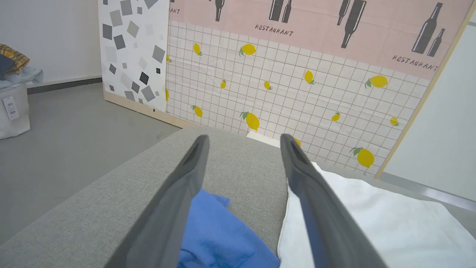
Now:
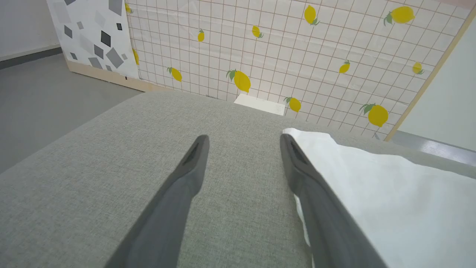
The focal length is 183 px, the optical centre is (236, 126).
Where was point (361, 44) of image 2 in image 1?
[348, 100]
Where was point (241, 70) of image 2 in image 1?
[252, 112]
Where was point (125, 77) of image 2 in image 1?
[153, 109]
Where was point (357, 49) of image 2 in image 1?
[345, 104]
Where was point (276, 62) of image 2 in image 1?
[281, 108]
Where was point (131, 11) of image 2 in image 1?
[170, 61]
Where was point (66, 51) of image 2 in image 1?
[106, 83]
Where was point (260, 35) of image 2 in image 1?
[270, 87]
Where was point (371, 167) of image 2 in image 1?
[341, 184]
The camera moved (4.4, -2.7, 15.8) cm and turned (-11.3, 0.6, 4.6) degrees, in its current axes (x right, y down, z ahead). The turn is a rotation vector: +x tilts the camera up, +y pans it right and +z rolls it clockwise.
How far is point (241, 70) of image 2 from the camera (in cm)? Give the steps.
Match in image 1: (252, 112)
Lens distortion: small
With the camera's turn undone = (252, 112) rotated by (11.3, -0.6, -4.6) degrees = (248, 73)
Disparity in x = 248 − 241 = 7 px, too small to triangulate
Depth by eye ≈ 82.4 cm
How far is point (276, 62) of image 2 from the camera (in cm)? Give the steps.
Match in image 1: (281, 108)
Lens distortion: small
With the camera's turn undone = (281, 108) rotated by (11.3, -0.6, -4.6) degrees = (278, 67)
Disparity in y = 67 − 62 = 5 px, too small to triangulate
Depth by eye ≈ 76.1 cm
